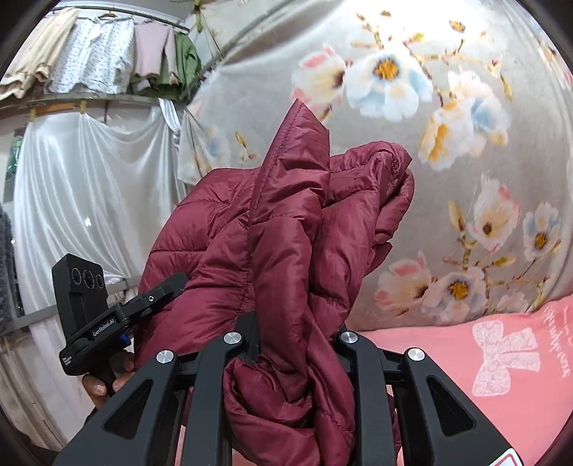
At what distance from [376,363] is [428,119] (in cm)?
50.7

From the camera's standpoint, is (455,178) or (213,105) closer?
(455,178)

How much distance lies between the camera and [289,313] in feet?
0.244

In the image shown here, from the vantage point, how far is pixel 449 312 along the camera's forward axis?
0.506 meters

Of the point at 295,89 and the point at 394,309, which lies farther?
the point at 394,309

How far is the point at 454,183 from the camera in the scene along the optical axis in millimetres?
387

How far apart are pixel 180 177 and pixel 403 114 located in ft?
2.548

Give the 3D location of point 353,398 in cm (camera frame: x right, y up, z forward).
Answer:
(2.1, -5.1, 5.6)

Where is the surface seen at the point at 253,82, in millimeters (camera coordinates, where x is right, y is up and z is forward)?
(-105, 476, 545)

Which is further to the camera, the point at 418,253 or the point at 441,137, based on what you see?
the point at 418,253

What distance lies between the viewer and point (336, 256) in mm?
92

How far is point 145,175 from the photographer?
757mm

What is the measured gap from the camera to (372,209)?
103 mm

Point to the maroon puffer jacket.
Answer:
[287, 229]

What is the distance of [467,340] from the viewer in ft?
1.420

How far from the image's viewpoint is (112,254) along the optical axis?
656 mm

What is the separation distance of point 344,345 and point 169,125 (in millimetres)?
1031

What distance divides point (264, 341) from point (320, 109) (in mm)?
539
